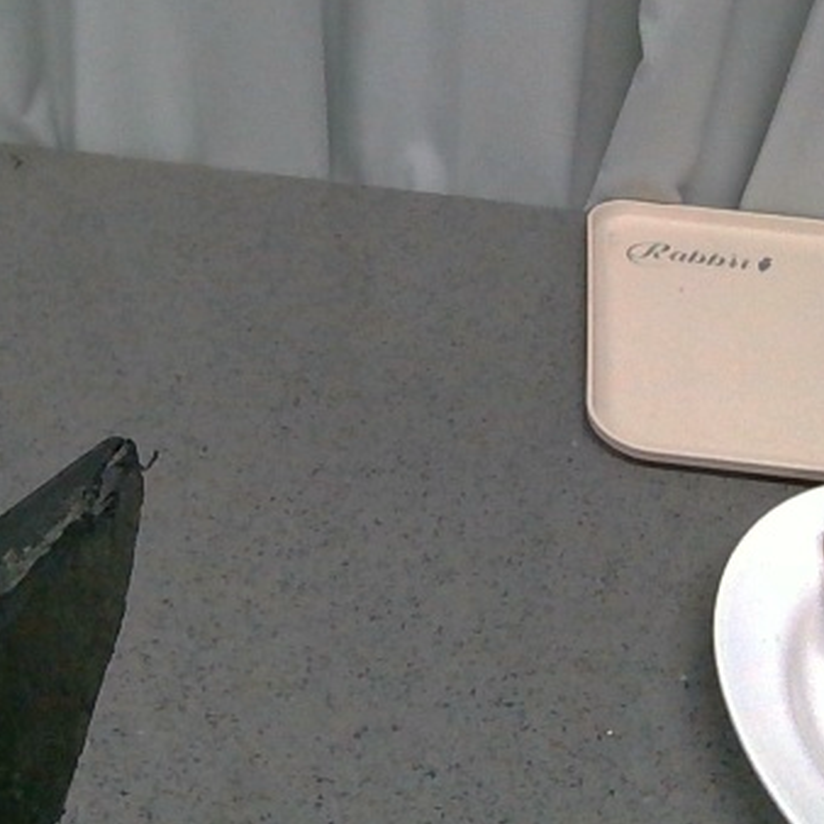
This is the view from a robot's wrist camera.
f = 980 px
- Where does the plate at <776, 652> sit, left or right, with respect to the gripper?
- Right.
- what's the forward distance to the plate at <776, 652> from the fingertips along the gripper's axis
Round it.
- 18 centimeters.
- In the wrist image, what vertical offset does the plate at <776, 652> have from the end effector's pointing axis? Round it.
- 24 centimeters down.
